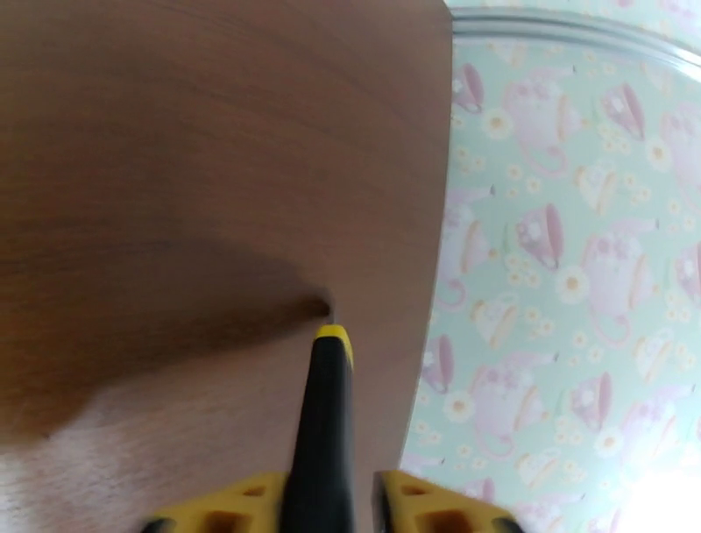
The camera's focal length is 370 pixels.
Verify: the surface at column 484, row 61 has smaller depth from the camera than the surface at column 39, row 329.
no
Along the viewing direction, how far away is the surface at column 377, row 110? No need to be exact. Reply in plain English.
That's 8 inches.
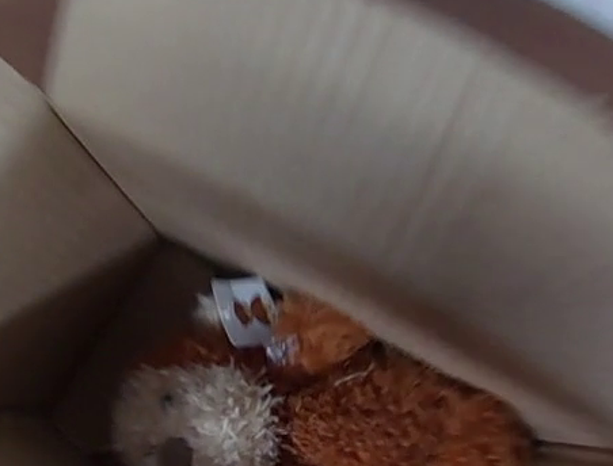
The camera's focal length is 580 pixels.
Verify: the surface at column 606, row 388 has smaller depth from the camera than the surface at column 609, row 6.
yes
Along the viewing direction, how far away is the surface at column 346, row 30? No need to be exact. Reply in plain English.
That's 6 inches.
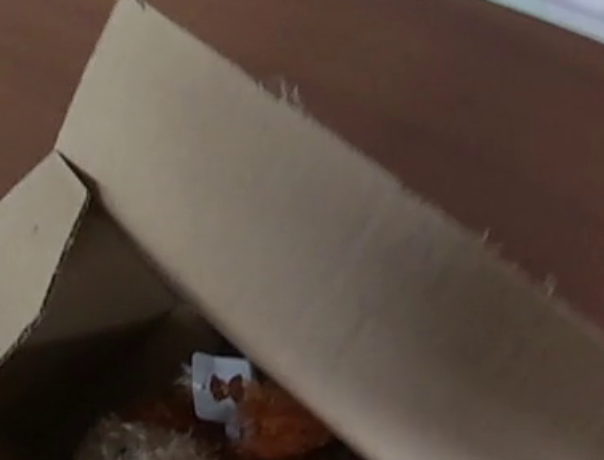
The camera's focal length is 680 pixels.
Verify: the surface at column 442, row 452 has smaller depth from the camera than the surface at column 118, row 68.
yes
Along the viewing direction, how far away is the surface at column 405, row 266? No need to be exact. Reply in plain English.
That's 7 inches.
